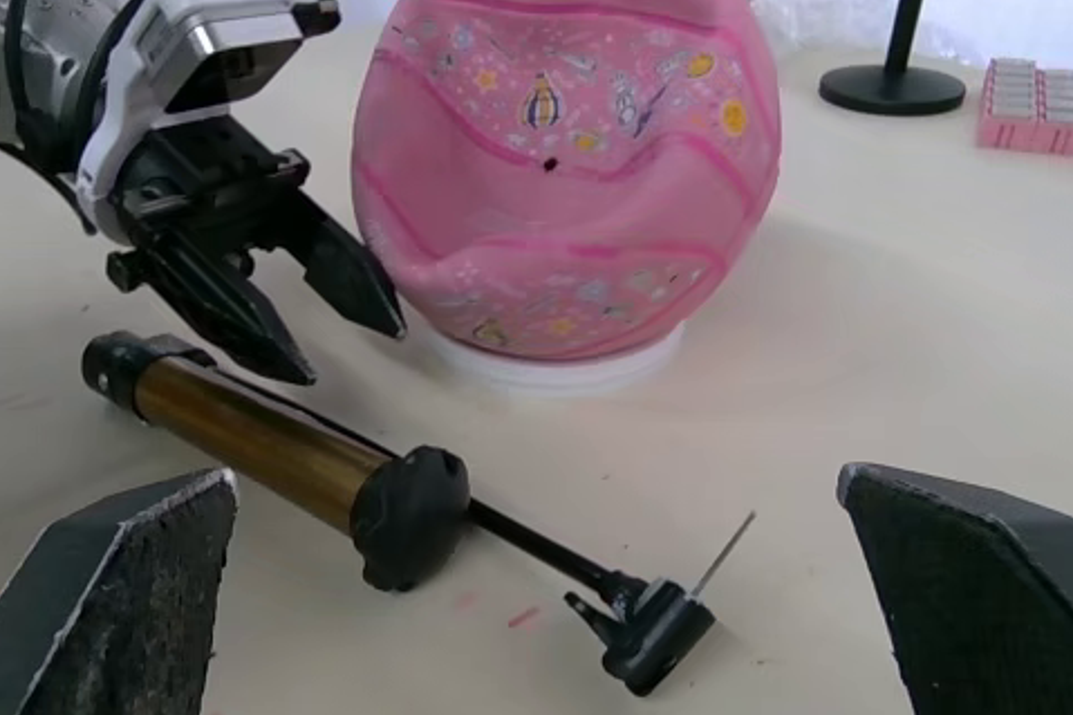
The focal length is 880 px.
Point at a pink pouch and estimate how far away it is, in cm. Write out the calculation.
Position in the image: (567, 160)
Edge pixels: (355, 142), (780, 142)
Size in the image = 780 - 355 = 425 px
True size ≈ 15.8 cm
Depth = focal length · true size / size in the image = 880 · 15.8 / 425 = 32.7 cm
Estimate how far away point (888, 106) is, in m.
0.589
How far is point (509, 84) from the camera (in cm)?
35.7
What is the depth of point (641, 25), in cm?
32.8
